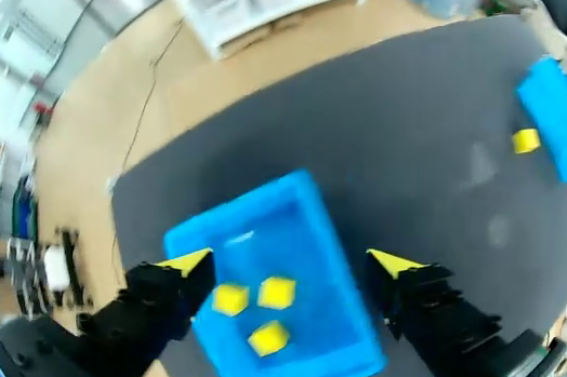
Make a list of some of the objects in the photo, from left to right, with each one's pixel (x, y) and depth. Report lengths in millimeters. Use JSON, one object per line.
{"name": "yellow cube", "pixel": [229, 299], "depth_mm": 231}
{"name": "yellow cube", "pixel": [272, 337], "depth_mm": 211}
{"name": "yellow cube", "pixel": [275, 293], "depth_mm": 228}

